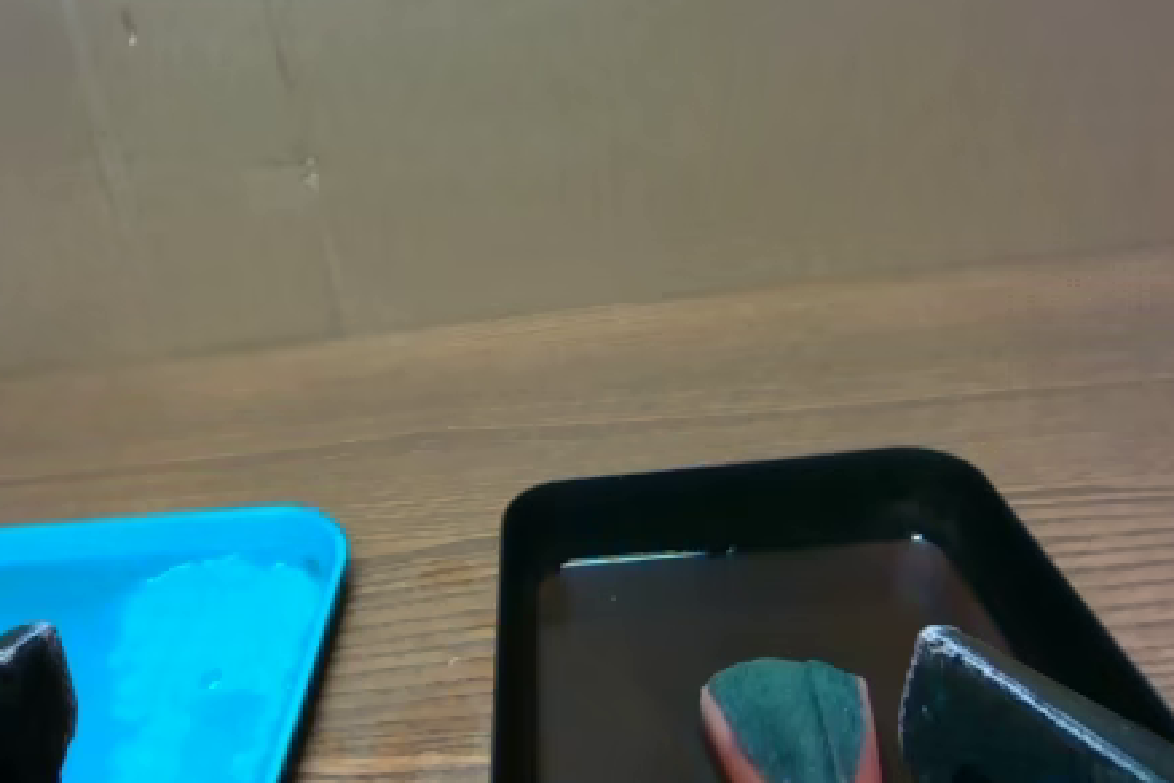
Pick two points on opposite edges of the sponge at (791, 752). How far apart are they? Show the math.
Actual span ≈ 4.5 cm
Edges: (722, 762), (876, 741)
Span in the image = sqrt((876 - 722)^2 + (762 - 741)^2) = 155 px
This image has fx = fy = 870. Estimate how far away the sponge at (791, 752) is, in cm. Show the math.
Depth = focal length * actual span / span in the image = 870 * 4.5 / 155 = 25.3 cm
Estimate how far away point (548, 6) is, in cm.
55.0
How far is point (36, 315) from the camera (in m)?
0.67
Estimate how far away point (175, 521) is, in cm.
43.1
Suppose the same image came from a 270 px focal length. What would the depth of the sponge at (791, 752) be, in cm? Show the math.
Depth = focal length * actual span / span in the image = 270 * 4.5 / 155 = 7.8 cm
